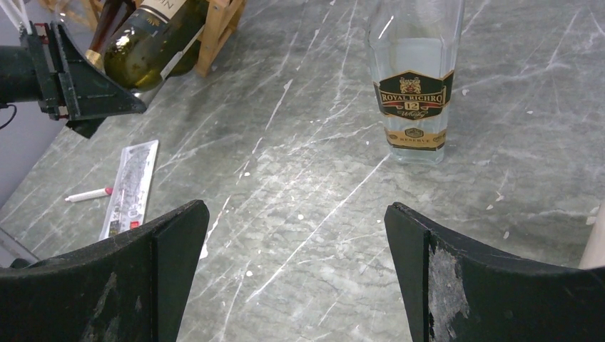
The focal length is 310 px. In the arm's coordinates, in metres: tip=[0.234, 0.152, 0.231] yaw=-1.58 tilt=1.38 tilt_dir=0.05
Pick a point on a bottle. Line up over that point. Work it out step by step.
Bottle: pixel (414, 26)
Going straight down, the gripper lands at: (368, 279)
Error right in the picture ≈ 0.075 m
Error up in the picture ≈ 0.135 m
Picture right, in the arm's axes = (cos(yaw), sin(yaw)) = (cos(-1.58), sin(-1.58)) = (-0.009, -1.000)
Picture up, in the arm's axes = (-sin(yaw), cos(yaw)) = (1.000, -0.009)
Move = error right × picture right + error up × picture up = 0.075 × (-0.009, -1.000) + 0.135 × (1.000, -0.009) = (0.134, -0.076) m
New position = tip + move = (0.234, 0.152) + (0.134, -0.076) = (0.368, 0.076) m
Length of the move = √(0.134² + (-0.076)²) = 0.154 m
Lined up before moving (within 0.02 m)? 0.154 ≥ 0.02, so no
